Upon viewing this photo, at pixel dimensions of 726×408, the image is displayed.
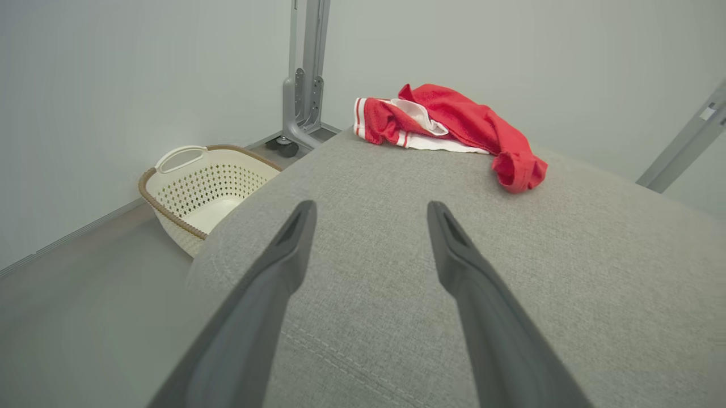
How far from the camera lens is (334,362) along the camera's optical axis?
190 millimetres

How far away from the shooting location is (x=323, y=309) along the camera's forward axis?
0.203m

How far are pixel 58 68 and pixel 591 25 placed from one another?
973 millimetres

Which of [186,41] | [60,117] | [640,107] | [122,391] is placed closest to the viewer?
[122,391]

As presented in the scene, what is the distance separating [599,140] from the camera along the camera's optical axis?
0.672 metres

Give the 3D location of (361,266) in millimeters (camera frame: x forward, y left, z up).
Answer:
(223, 2, -58)

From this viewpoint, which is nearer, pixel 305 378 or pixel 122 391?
pixel 305 378

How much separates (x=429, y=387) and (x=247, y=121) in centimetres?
74.4

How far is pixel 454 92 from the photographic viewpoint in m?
0.472

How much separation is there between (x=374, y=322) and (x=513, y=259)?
0.139 m

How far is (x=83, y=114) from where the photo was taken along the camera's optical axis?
42.4 cm

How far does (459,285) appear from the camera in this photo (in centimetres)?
7.7

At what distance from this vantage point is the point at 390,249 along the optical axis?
0.238m

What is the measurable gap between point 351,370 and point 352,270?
6.9 cm

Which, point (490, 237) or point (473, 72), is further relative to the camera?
point (473, 72)

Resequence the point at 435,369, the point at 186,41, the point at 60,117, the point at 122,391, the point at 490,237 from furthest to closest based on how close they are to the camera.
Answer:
the point at 186,41, the point at 60,117, the point at 122,391, the point at 490,237, the point at 435,369

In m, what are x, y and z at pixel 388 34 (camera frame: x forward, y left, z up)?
(0.762, -0.069, 0.445)

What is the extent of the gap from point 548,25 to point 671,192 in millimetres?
528

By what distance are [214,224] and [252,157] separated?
0.181m

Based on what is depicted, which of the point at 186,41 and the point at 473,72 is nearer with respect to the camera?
the point at 186,41

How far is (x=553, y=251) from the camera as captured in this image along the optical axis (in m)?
0.260

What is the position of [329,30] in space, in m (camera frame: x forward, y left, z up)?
(0.827, 0.102, 0.497)

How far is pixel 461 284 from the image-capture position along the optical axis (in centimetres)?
7.6
